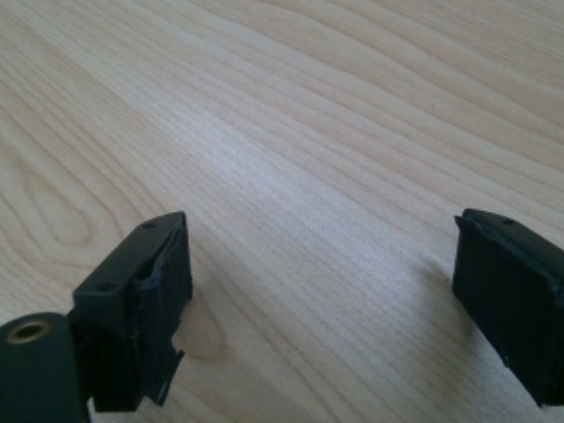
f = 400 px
How far away does the spot at <226, 170> sit from the point where this was shot?
1: 0.028 meters
2: 0.058 meters
3: 0.013 meters
4: 0.123 meters
4: 0.123 meters
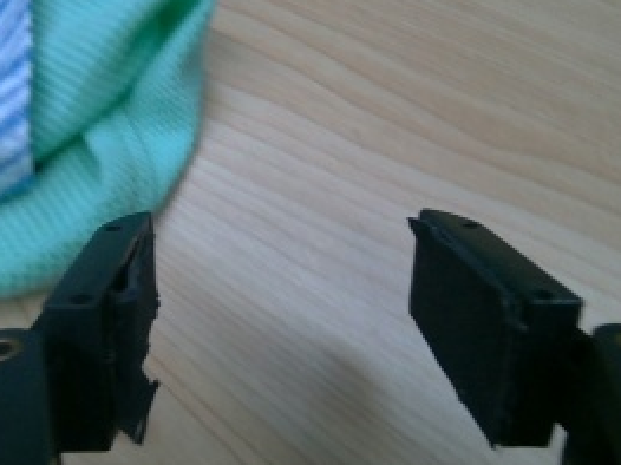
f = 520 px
How far away does the spot at <369, 206> sit from the point where this was shot?
1: 0.149 meters
2: 0.095 meters
1: 0.149 meters
